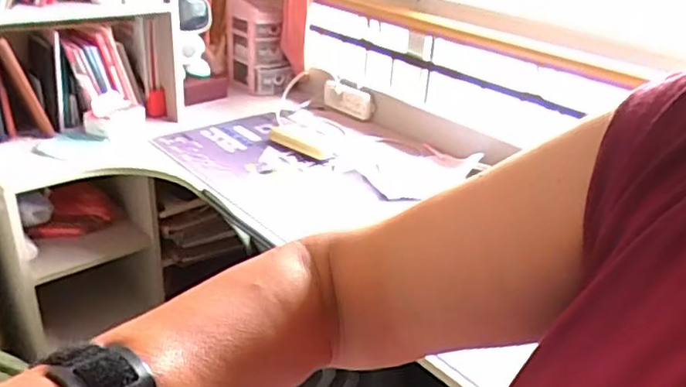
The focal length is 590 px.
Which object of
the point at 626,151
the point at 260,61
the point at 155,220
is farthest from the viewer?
the point at 260,61

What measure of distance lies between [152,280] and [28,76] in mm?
581

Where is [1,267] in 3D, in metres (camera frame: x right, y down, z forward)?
(-0.779, 0.168, 1.352)

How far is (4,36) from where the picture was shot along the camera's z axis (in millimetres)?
1297

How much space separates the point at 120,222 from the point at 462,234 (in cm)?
146.5

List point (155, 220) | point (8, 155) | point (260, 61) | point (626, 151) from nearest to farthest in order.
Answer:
point (626, 151), point (8, 155), point (155, 220), point (260, 61)

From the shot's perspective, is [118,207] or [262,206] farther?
[118,207]

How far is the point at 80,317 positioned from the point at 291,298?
1.381 metres

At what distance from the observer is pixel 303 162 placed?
4.671ft

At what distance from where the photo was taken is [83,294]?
1.481 m

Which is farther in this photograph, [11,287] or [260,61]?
[260,61]

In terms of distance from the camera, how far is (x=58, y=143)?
139.4cm

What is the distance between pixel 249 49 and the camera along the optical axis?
1.823m

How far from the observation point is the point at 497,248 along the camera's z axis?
0.293 meters

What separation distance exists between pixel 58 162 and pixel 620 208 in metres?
1.341

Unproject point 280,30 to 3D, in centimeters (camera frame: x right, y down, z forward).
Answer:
(-18.9, -48.7, 177.7)

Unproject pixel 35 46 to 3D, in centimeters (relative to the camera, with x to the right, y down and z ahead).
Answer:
(-71.5, -34.3, 138.1)

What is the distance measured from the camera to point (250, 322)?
0.310 meters

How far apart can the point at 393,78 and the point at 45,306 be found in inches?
41.13

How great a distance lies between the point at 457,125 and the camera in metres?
1.669

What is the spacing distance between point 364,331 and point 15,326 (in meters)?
1.334

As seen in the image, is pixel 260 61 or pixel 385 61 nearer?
pixel 385 61

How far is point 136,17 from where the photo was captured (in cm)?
145.4
